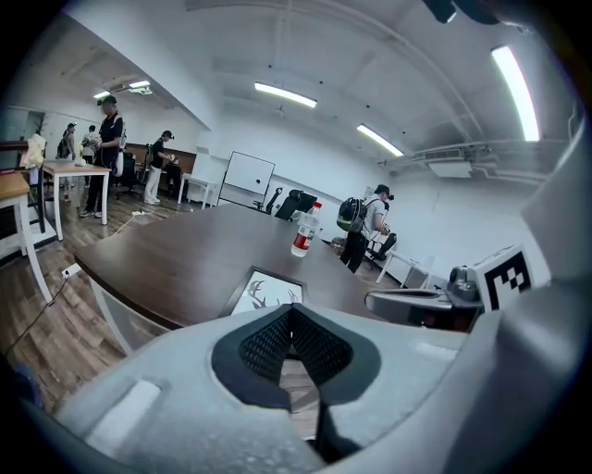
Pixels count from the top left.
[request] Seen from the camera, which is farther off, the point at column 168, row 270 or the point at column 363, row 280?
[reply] point at column 363, row 280
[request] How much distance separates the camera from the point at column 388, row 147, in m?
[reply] 2.38
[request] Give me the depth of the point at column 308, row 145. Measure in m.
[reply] 3.49
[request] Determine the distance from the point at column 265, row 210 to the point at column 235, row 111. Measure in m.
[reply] 3.00
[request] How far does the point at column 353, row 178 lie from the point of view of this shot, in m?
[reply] 3.88
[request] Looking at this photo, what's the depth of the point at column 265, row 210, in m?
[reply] 3.38
